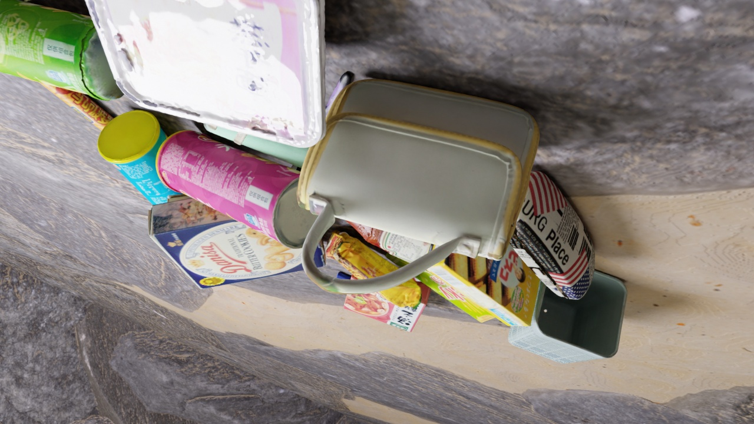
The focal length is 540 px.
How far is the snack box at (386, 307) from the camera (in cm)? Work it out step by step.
Edges: (346, 295), (416, 321)
Physical size parallel to the image plane ≈ 11.3 cm
Size in the image = √((416 − 346)² + (321 − 295)²) = 75 px
Depth = focal length × physical size / size in the image = 540 × 11.3 / 75 = 81.4 cm
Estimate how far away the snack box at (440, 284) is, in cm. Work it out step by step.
Edges: (391, 255), (489, 320)
Physical size parallel to the image plane ≈ 14.5 cm
Size in the image = √((489 − 391)² + (320 − 255)²) = 118 px
Depth = focal length × physical size / size in the image = 540 × 14.5 / 118 = 66.4 cm
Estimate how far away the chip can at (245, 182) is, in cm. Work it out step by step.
Edges: (161, 145), (314, 221)
Physical size parallel to the image plane ≈ 17.2 cm
Size in the image = √((314 − 161)² + (221 − 145)²) = 171 px
Depth = focal length × physical size / size in the image = 540 × 17.2 / 171 = 54.3 cm
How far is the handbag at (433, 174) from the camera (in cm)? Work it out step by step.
Edges: (297, 183), (528, 183)
Physical size parallel to the image plane ≈ 16.9 cm
Size in the image = 528 − 297 = 231 px
Depth = focal length × physical size / size in the image = 540 × 16.9 / 231 = 39.5 cm
